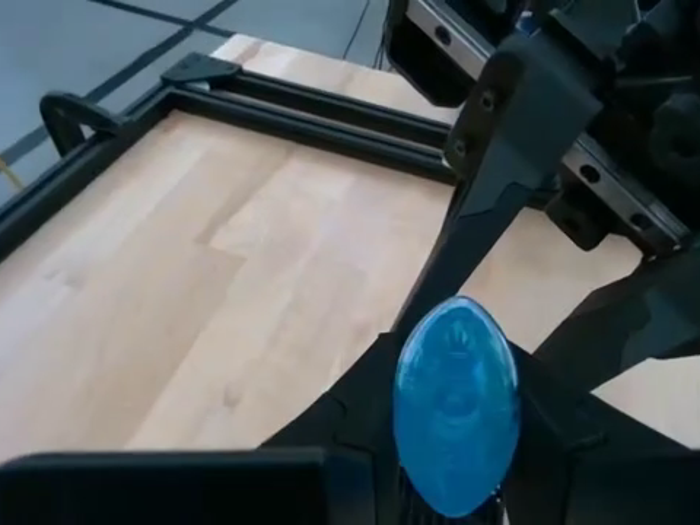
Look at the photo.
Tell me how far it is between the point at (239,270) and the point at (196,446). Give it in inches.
about 5.0in
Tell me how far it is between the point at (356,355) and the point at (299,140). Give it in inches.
about 9.1in
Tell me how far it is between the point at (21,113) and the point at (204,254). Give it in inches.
about 73.7in
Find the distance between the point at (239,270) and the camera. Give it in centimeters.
about 35.4cm
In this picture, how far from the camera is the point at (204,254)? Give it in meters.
about 0.362m
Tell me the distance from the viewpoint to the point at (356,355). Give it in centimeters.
about 31.4cm
